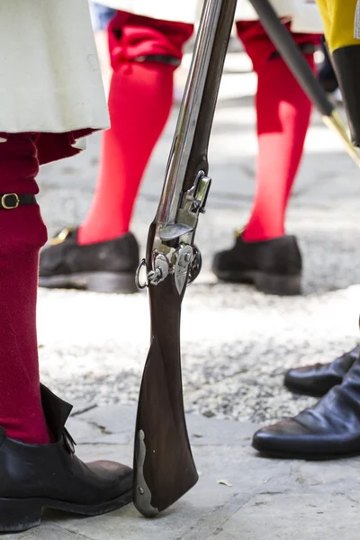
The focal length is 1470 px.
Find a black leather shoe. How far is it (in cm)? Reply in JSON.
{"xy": [90, 264], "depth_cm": 292.8}
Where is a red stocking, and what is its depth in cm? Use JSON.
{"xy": [132, 118], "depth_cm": 284.9}
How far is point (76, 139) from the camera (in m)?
1.96
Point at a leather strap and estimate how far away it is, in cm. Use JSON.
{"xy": [158, 59], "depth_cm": 281.8}
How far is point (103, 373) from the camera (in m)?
2.47
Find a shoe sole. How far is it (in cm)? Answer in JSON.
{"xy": [93, 282], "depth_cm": 292.5}
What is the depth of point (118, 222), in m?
2.91
